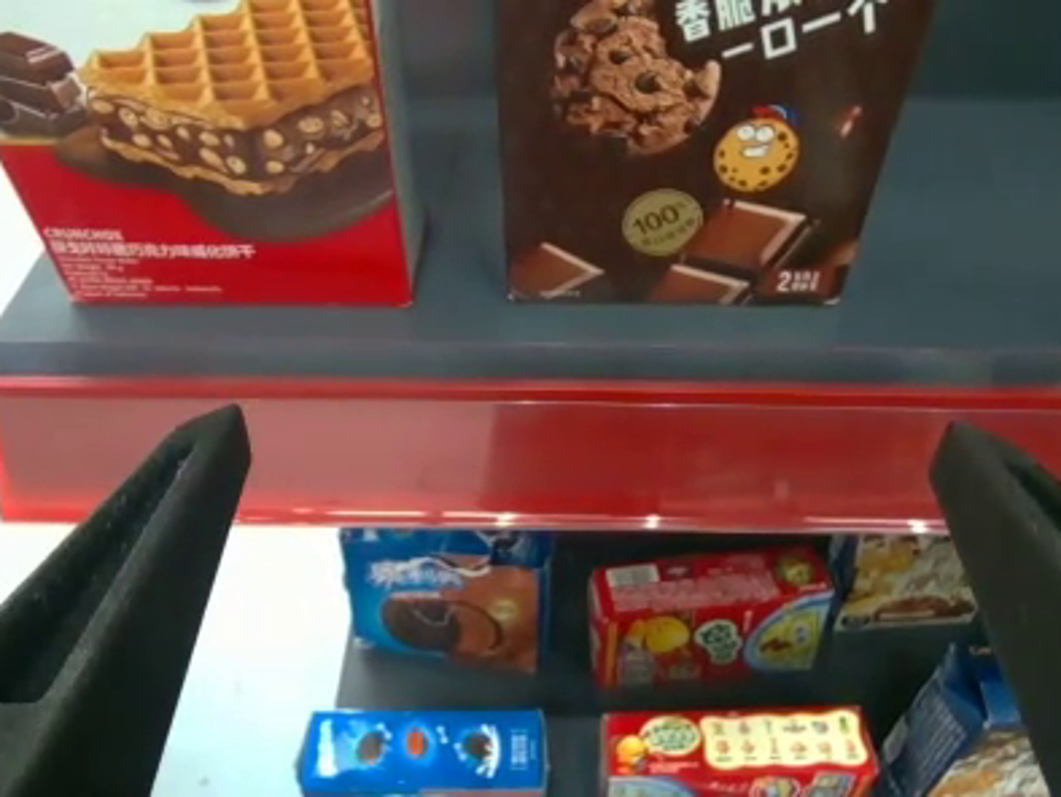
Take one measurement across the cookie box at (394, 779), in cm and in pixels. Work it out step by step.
Physical span ≈ 13.4 cm
Edges: (300, 779), (545, 779)
Span in the image = 545 - 300 = 245 px
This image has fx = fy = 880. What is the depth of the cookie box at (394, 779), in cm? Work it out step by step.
Distance = focal length * physical span / span in the image = 880 * 13.4 / 245 = 48.1 cm
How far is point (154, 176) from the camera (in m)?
0.213
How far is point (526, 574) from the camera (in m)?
0.562
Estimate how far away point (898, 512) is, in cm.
23.9
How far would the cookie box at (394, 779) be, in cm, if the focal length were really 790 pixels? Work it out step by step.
Distance = focal length * physical span / span in the image = 790 * 13.4 / 245 = 43.2 cm
